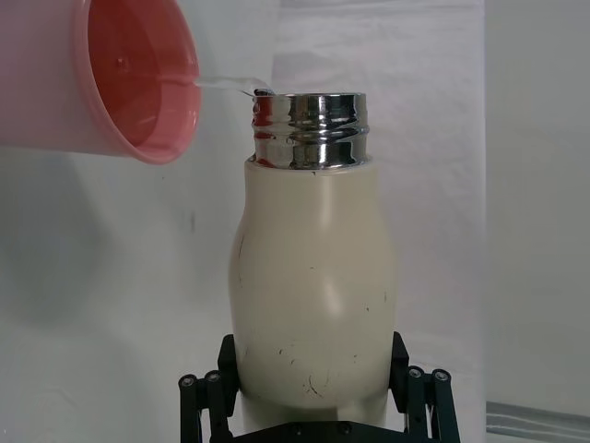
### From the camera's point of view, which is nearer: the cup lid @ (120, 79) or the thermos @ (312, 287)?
thermos

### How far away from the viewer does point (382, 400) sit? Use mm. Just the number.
148

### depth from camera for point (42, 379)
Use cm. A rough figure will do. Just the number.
18

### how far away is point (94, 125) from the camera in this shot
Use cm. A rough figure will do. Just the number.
12

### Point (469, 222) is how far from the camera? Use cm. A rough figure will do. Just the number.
48

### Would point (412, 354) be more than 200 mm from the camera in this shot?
Yes

